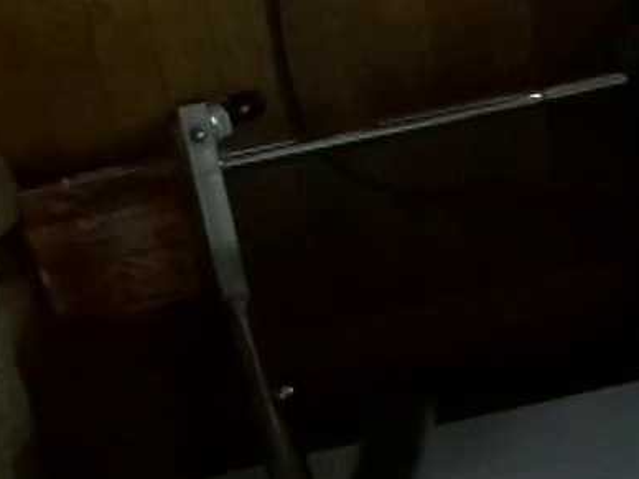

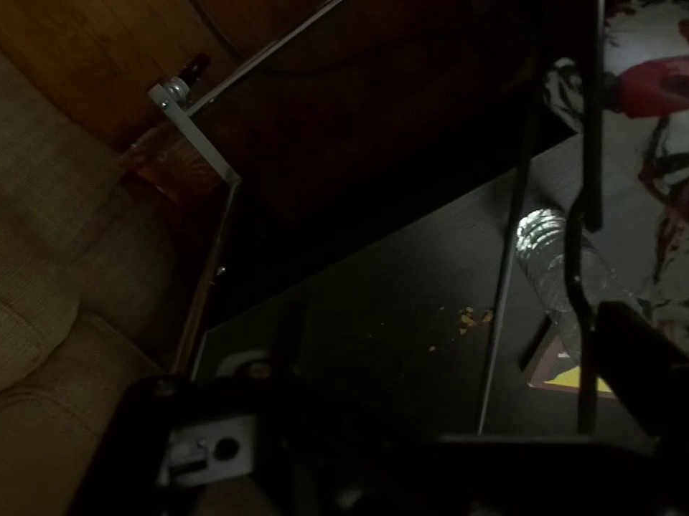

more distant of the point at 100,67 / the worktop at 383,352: point at 100,67
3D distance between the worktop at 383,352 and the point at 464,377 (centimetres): 11
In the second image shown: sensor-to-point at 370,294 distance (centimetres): 52
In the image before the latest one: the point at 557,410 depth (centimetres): 79
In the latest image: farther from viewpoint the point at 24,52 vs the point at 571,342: point at 24,52
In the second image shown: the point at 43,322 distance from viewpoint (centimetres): 60
